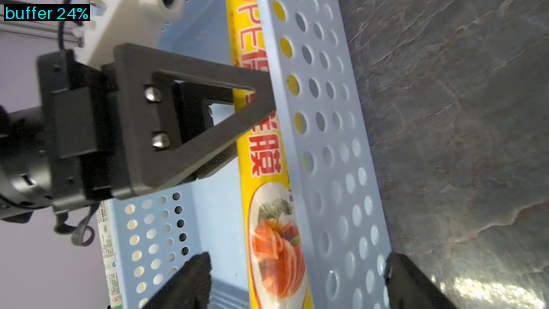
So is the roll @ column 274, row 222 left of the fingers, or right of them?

Left!

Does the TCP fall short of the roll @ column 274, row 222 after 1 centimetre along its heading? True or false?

true

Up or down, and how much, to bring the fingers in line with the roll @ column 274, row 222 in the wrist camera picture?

It's 0.4 centimetres up.

